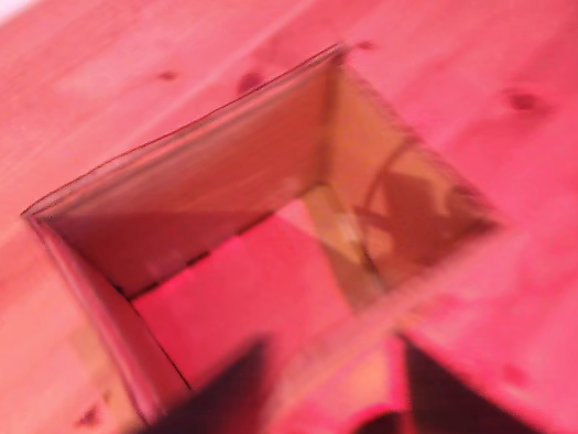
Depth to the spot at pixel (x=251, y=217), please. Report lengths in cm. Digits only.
37.1

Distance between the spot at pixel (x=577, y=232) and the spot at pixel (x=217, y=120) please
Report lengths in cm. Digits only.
28.8

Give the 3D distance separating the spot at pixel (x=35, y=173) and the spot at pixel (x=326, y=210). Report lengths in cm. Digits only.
23.9

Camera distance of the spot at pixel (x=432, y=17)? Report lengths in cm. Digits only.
47.6

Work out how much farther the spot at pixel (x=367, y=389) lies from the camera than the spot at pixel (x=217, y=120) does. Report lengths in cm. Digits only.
5.7

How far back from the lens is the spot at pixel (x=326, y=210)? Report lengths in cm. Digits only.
38.4

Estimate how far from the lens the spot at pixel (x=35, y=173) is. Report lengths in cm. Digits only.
41.9

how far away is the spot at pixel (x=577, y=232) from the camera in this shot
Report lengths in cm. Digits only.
37.6

